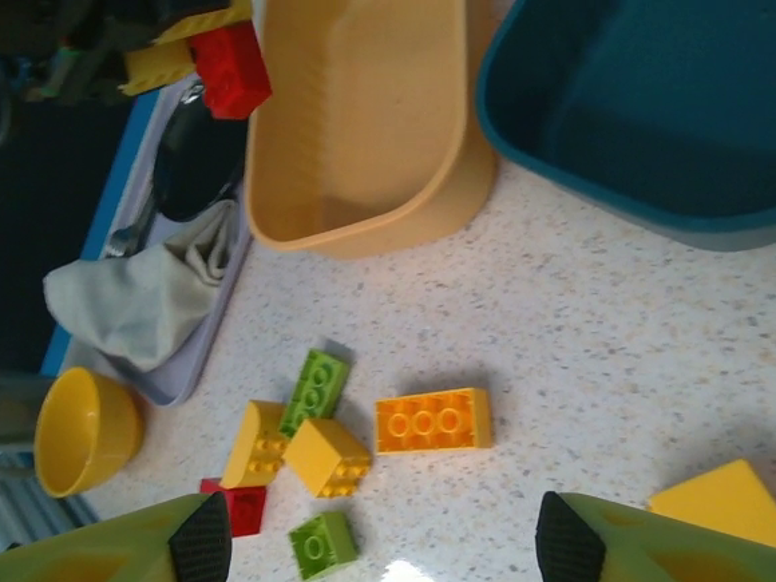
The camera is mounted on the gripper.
Q1. Are both of these false from the camera's view: 'the yellow brick at (256,463) is left of the gripper' and 'the gripper is right of the yellow brick at (256,463)'?
A1. no

Q2. If this photo were rotated 90 degrees clockwise, would the yellow brick at (256,463) end up nearer the top or bottom?
A2. top

